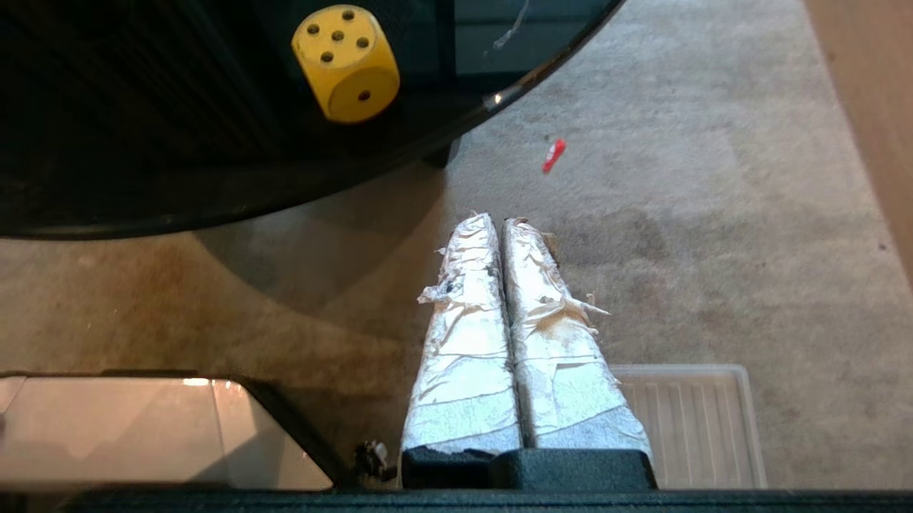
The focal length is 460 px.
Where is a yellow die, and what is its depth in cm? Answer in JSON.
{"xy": [346, 63], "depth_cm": 25.7}
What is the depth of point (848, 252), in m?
0.726
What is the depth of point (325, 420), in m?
0.665
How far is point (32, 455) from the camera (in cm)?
42.7
